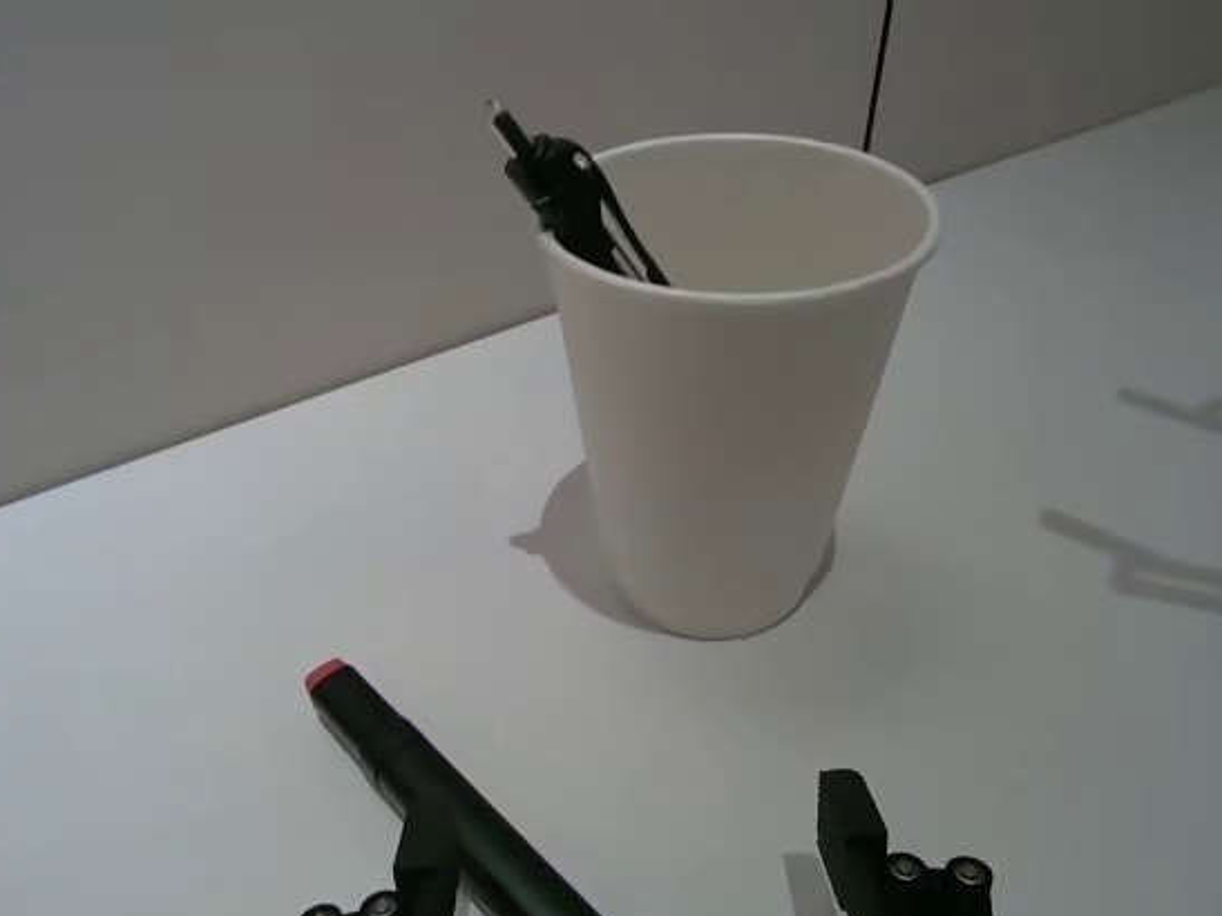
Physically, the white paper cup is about thirteen centimetres in length.
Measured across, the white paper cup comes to eight centimetres.
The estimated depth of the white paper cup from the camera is twenty centimetres.
